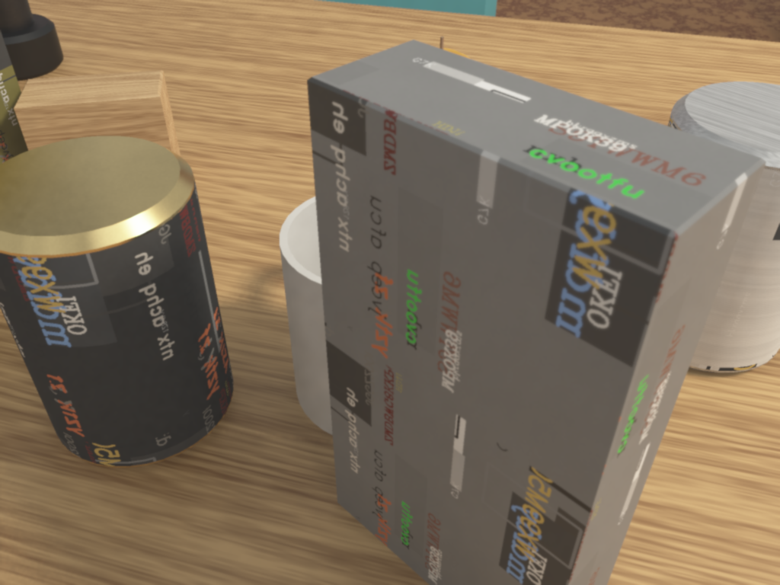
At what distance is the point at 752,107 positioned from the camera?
285 mm

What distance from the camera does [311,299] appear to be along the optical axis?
0.830 ft

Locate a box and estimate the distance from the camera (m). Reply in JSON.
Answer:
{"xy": [506, 308], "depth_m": 0.151}

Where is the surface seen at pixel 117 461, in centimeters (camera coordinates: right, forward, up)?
(-10.5, 27.5, -6.5)

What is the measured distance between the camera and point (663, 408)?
170 mm

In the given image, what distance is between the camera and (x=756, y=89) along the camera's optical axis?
0.299 meters

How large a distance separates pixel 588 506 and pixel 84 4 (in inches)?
29.74

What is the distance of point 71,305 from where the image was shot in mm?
225

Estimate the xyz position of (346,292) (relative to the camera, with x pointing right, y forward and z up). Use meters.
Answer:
(-0.012, 0.195, 0.000)

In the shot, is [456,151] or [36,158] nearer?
[456,151]

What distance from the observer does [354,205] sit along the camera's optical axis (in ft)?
0.570

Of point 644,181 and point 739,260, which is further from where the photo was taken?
point 739,260

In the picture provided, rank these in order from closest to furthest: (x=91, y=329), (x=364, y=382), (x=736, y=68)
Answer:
(x=364, y=382), (x=91, y=329), (x=736, y=68)

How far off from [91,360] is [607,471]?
0.563 feet

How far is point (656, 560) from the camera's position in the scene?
252mm

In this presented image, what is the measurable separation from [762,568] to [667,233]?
191 mm

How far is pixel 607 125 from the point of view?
0.145m

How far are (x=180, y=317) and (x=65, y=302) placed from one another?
3.9 centimetres
